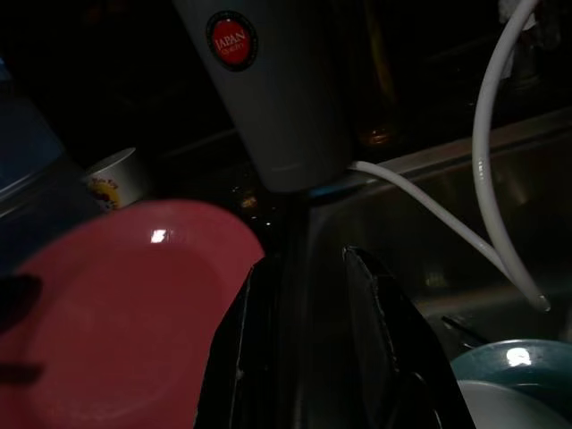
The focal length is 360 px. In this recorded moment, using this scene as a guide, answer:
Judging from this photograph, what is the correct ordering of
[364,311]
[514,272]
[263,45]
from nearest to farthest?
1. [364,311]
2. [514,272]
3. [263,45]

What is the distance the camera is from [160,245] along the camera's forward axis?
0.296 meters

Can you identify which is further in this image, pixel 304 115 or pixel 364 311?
pixel 304 115

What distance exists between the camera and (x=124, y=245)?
0.998 feet

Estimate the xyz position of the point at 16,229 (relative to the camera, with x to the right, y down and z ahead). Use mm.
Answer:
(-315, 33, 412)

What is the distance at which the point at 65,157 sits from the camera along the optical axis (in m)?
0.456

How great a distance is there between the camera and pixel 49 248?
0.952 feet

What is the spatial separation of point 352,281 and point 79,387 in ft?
0.713

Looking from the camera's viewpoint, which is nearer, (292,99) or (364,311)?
(364,311)

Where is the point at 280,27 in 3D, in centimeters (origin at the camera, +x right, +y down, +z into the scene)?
(-0.7, -14.8, 30.5)

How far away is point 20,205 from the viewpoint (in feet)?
1.310

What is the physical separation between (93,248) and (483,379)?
0.337m

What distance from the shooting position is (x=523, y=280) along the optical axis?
23.8 centimetres

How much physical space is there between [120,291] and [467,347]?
0.336m

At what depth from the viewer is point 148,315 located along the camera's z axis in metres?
0.254

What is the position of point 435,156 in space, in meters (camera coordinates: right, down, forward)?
(0.152, -0.046, 0.370)

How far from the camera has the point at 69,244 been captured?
0.968 ft

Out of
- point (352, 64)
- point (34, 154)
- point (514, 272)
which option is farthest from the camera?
point (34, 154)

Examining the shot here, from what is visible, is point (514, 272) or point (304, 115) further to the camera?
point (304, 115)

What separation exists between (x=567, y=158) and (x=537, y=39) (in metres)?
0.123

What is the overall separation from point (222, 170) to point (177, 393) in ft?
1.115

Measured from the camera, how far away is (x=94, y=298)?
275 mm

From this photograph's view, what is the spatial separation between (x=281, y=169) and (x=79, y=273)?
20.6 cm
